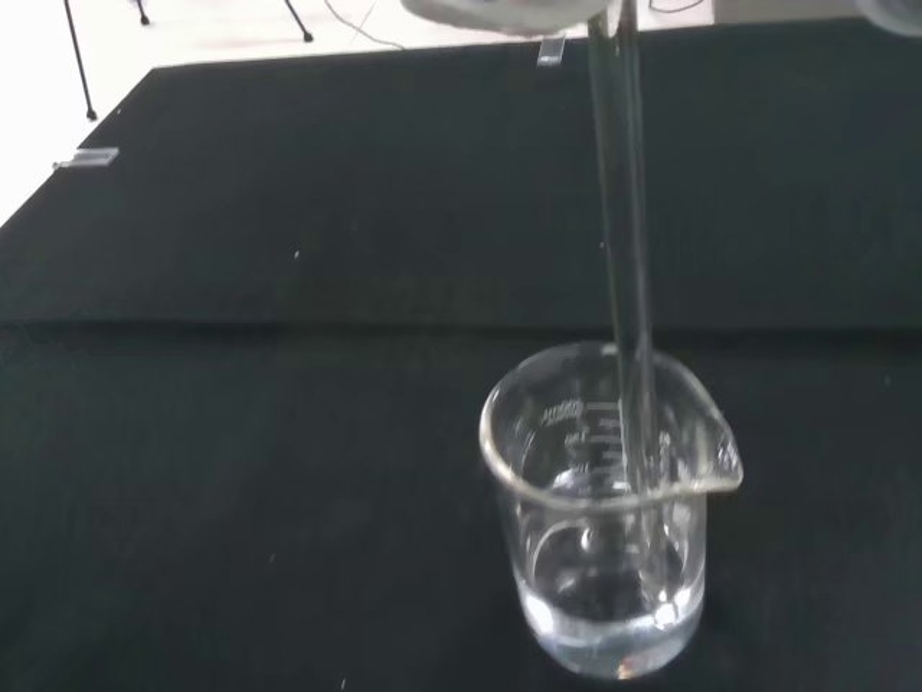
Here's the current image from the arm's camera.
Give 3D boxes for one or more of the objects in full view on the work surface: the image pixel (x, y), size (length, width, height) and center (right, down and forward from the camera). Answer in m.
1. clear glass beaker: [608, 573], [0.067, 0.066, 0.101], [0.047, 0.056, 0.285] m

